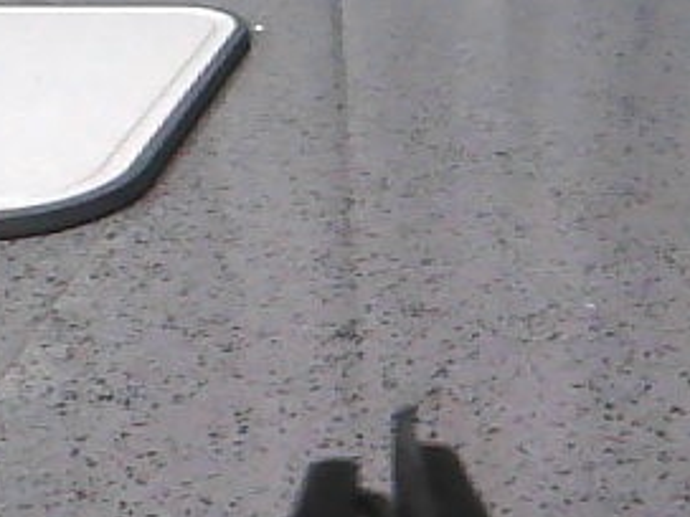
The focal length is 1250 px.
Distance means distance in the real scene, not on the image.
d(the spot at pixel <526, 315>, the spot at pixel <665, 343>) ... 1.5in
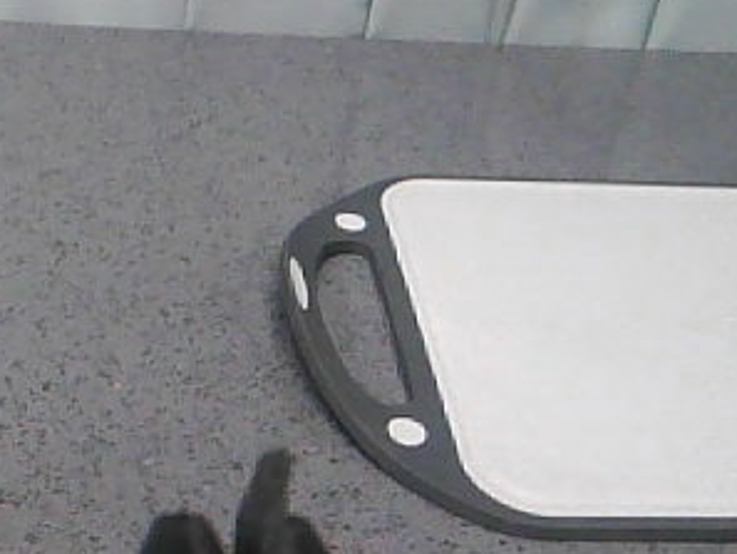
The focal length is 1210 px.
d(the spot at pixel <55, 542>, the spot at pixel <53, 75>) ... 14.1in
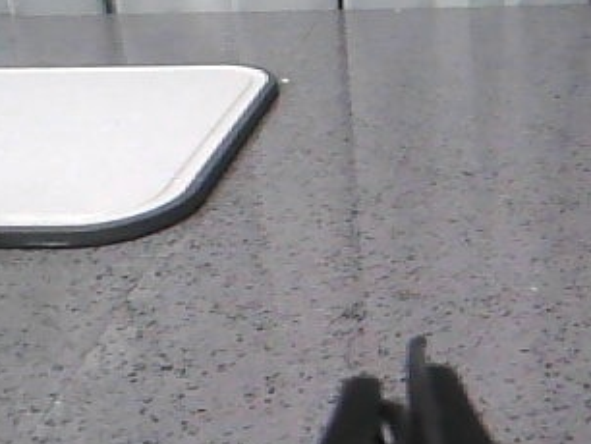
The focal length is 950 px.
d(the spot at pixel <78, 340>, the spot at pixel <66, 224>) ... 3.3in
